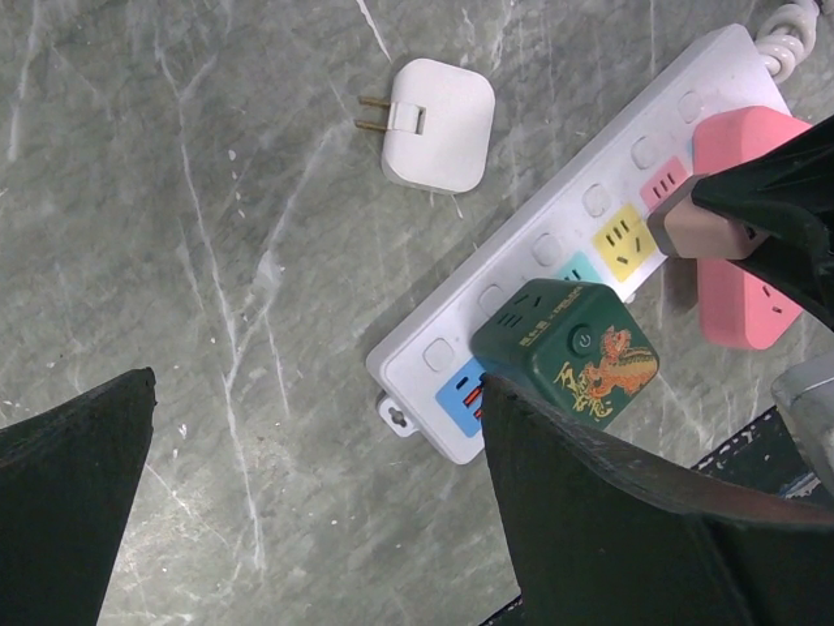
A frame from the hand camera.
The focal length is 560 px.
- What's the spacing between the jaw tips and the pink adapter at (748, 313), in m? Return JSON.
- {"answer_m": 0.288}
- On which side, left or right, of the fingers is the brown USB adapter at (695, 234)? Return JSON.
- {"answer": "right"}
- what's the forward distance to the brown USB adapter at (695, 234) from the fingertips along the gripper's pointing direction
I need it in m. Return JSON.
- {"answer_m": 0.119}
